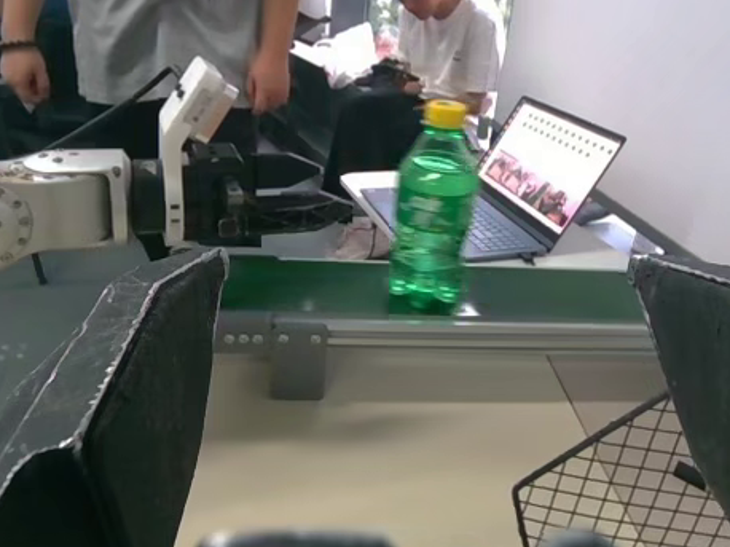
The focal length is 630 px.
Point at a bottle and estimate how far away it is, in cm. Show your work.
Pixel: (431, 211)
Edges: (424, 313), (446, 99)
Size in the image = √((446 - 424)² + (313 - 99)²) = 215 px
Actual size ≈ 16.7 cm
Distance = focal length · actual size / size in the image = 630 · 16.7 / 215 = 48.9 cm
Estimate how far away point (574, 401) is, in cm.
49.6
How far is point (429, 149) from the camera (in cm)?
47.6
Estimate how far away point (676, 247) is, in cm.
102.5
